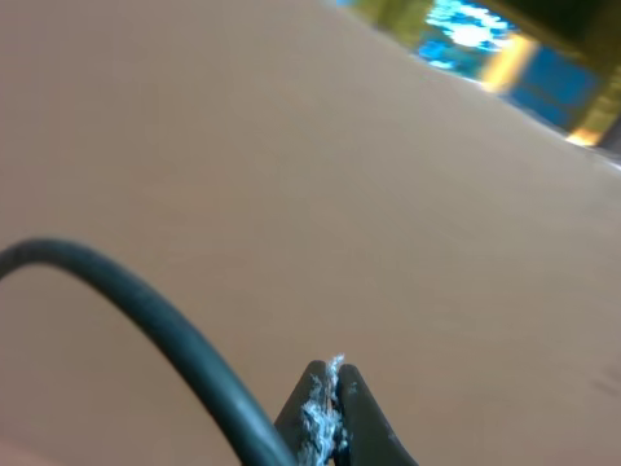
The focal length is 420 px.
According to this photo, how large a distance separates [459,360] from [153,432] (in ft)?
1.493

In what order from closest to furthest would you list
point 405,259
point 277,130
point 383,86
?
1. point 383,86
2. point 277,130
3. point 405,259

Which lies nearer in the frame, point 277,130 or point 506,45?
point 277,130

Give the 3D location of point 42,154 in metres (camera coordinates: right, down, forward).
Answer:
(-0.309, -0.090, 0.502)

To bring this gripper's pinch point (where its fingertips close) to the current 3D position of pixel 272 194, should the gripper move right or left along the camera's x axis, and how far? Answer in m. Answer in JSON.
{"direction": "left", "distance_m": 0.048}

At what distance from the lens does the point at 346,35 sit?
406 mm

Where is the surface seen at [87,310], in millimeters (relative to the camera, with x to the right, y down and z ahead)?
(-293, 102, 571)

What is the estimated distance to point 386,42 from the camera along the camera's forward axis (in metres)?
0.401

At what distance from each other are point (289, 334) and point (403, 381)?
162 millimetres

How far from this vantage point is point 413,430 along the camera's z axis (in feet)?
1.864

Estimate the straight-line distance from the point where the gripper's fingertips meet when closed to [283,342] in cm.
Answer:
46.8

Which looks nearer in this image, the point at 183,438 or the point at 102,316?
the point at 102,316

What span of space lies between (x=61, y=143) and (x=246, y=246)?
239mm

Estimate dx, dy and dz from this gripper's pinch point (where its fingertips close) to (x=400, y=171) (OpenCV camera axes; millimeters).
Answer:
(91, -99, 349)

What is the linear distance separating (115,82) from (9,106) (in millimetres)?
131

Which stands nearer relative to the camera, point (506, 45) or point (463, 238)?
point (463, 238)

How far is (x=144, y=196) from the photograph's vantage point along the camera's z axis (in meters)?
0.504

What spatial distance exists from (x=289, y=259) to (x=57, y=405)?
0.425m

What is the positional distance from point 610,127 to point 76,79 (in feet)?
6.524

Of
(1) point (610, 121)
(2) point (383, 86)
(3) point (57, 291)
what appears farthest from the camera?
(1) point (610, 121)

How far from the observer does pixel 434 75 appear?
1.330ft

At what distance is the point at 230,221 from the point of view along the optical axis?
0.501 metres

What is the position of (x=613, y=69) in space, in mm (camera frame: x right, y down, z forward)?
(1395, -754, 1828)

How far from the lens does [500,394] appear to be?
0.526 metres

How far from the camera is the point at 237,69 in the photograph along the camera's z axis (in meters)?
0.435

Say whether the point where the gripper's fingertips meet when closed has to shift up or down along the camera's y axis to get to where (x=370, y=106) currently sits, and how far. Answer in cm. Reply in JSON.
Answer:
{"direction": "up", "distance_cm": 16.3}

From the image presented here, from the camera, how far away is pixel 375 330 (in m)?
0.525
